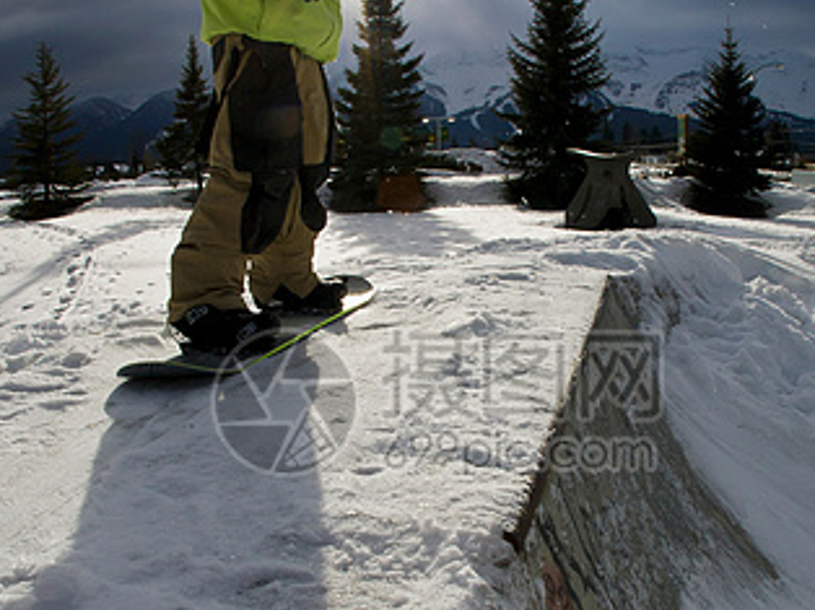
Q: the depth at the snowboarder?
A: about 2.67 m
Q: Could you estimate how far the brown snow pants is from the camera?
A: about 2.70 m
Q: Camera distance of the snowboard boot near (224, 328)?
A: about 2.65 m
Q: Please determine how far apart the brown snow pants near (258, 180) and the snowboarder near (268, 61) are.
A: about 0.35 m
Q: Please tell me the depth of the spot at (279, 81) as seen from the camera.
A: about 2.69 m
